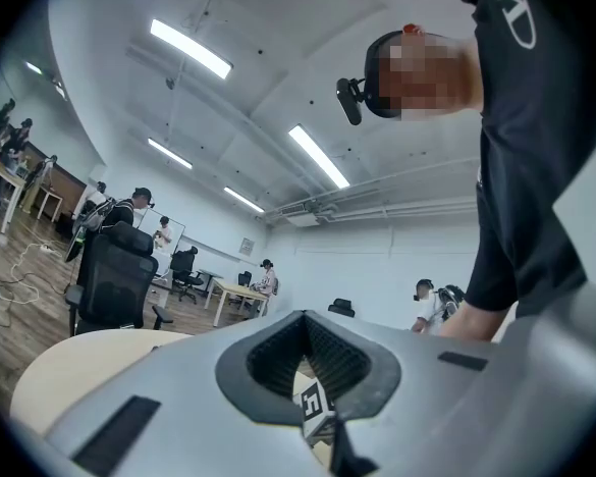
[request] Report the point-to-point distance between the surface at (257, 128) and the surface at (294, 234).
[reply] Around 10.4 feet, point to point.
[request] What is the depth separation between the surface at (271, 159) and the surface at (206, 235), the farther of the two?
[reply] 3.6 feet more distance.
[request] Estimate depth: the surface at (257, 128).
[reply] Roughly 7.9 feet from the viewpoint.
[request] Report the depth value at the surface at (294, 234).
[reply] Depth: 15.9 feet.
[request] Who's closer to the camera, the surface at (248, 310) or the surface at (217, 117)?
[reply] Closer: the surface at (217, 117)
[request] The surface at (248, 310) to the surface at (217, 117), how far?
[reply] Close to 15.8 feet.
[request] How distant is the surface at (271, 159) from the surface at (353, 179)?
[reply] About 6.4 feet apart.
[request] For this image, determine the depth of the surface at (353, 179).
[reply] 10.9 feet.
